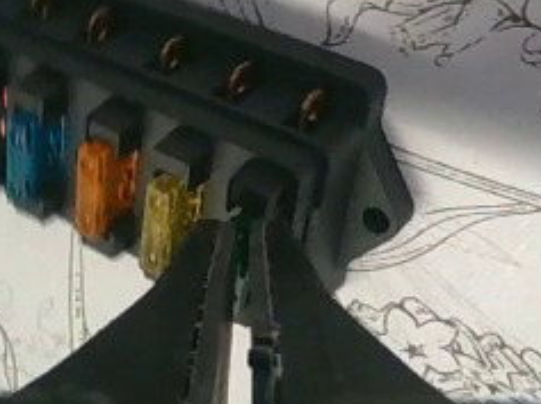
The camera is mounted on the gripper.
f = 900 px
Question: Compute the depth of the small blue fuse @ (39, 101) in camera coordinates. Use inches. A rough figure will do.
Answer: 7 inches

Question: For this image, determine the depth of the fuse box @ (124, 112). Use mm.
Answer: 165 millimeters

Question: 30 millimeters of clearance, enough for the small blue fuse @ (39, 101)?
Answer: yes

